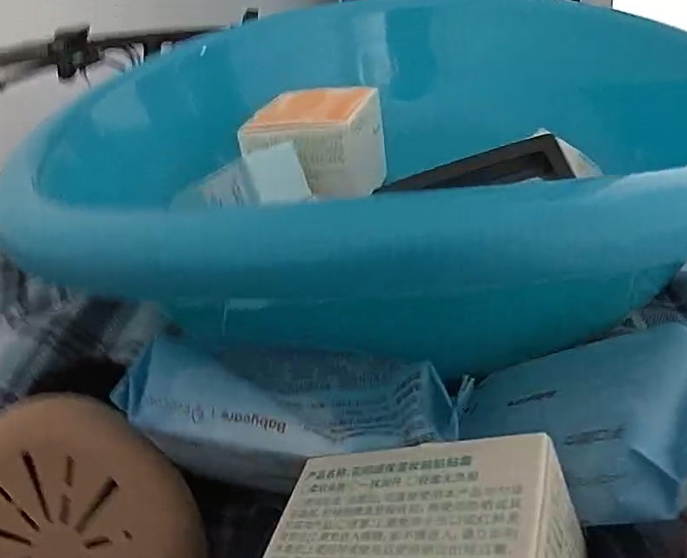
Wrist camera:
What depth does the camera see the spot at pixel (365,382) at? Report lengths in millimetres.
112 millimetres
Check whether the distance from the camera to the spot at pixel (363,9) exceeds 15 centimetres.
Yes
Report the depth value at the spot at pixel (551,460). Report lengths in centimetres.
7.6 centimetres
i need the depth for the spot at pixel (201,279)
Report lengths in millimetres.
88 millimetres
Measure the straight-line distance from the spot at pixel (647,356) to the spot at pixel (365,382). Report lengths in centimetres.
6.1 centimetres
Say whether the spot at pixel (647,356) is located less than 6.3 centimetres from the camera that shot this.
No
